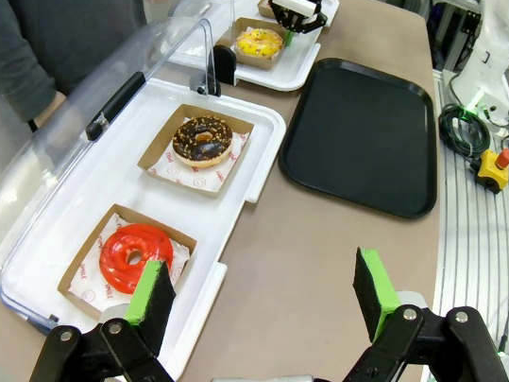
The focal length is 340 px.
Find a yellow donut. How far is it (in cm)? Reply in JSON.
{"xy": [255, 42], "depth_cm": 68.2}
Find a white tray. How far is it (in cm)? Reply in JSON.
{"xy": [106, 178], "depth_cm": 49.6}
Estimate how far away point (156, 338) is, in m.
0.118
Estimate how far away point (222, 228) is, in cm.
44.7
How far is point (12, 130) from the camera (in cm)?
164.6
